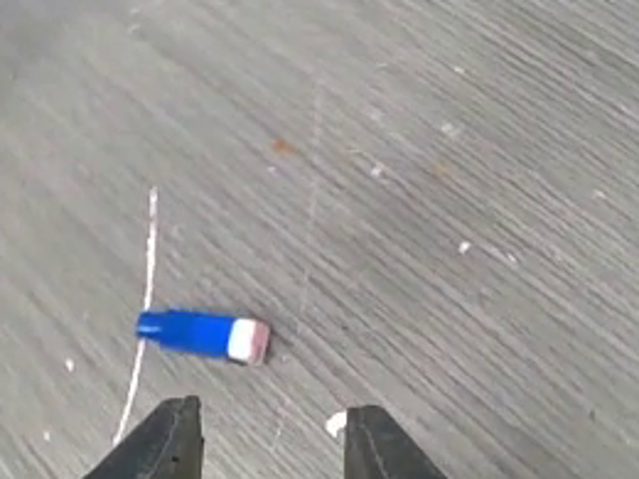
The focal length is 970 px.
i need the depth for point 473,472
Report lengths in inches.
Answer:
about 9.5 inches
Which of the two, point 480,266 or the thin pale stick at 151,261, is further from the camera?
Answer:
the thin pale stick at 151,261
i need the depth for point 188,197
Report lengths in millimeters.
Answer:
about 297 millimeters
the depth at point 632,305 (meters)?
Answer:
about 0.238 meters
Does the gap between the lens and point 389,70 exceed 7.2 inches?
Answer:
yes
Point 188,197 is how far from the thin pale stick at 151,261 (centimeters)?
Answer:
about 2.3 centimeters
